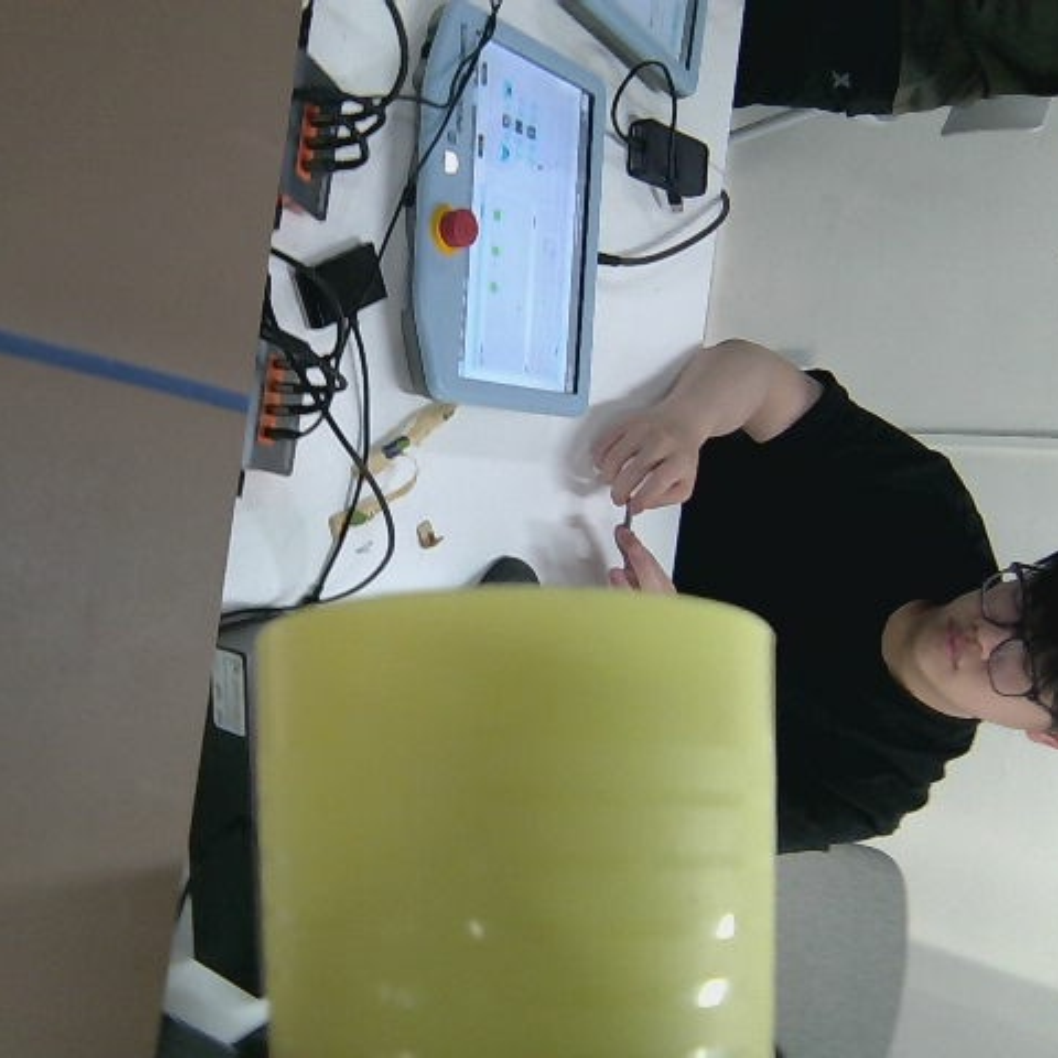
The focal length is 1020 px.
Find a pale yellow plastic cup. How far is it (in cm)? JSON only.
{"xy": [516, 781], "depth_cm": 9.0}
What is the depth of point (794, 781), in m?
1.151
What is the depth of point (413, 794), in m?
0.093
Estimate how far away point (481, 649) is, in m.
0.093
